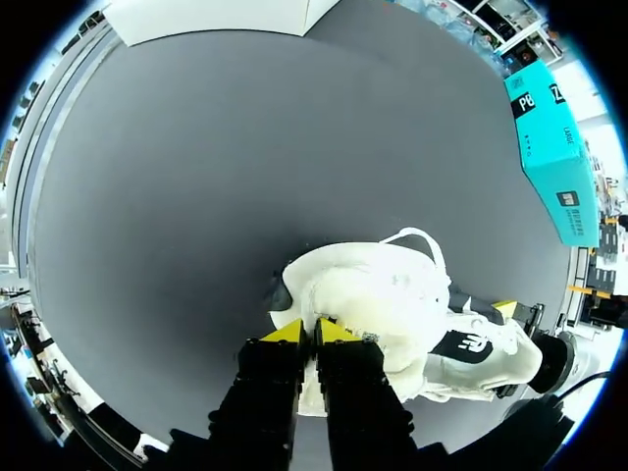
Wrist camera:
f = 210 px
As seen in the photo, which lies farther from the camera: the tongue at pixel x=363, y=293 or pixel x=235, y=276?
Pixel x=235, y=276.

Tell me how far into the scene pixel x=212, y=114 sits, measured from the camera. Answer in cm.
15.8 centimetres.

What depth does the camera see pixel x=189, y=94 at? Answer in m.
0.153 metres.

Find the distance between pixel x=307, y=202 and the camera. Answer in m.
0.170 metres.

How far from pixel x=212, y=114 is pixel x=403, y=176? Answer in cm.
19.6 centimetres.

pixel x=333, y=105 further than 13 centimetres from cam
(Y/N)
Y.

